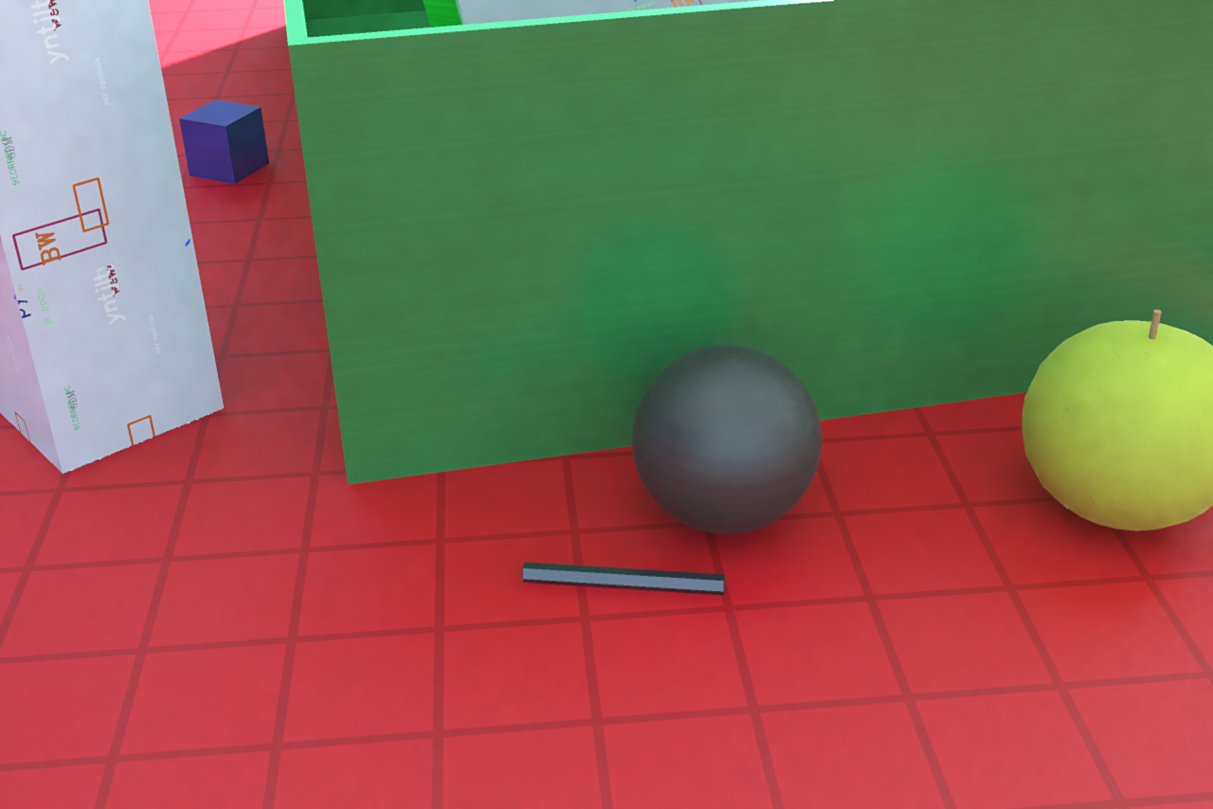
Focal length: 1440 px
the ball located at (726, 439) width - 6 cm
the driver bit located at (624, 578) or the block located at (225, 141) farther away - the block
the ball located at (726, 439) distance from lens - 47 cm
